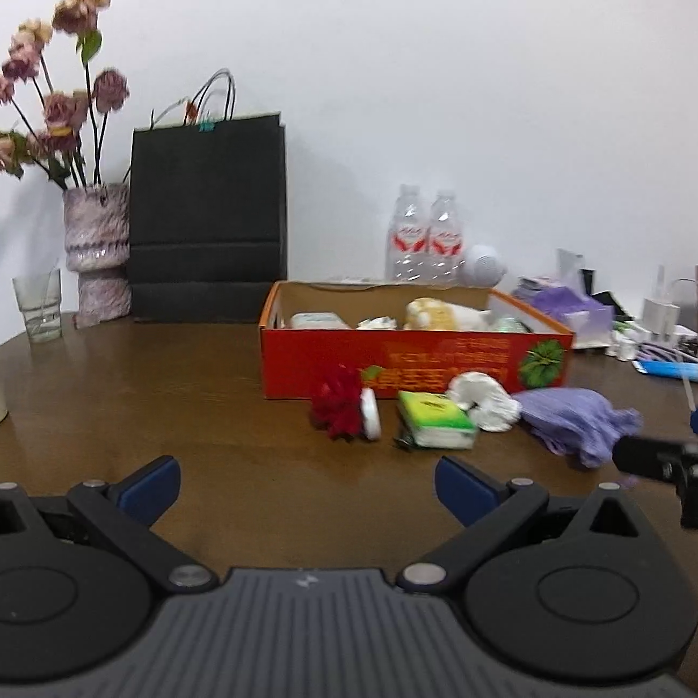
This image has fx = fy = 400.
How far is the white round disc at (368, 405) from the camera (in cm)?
30.9
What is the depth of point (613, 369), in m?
0.452
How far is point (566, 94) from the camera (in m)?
0.549
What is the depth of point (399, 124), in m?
0.608
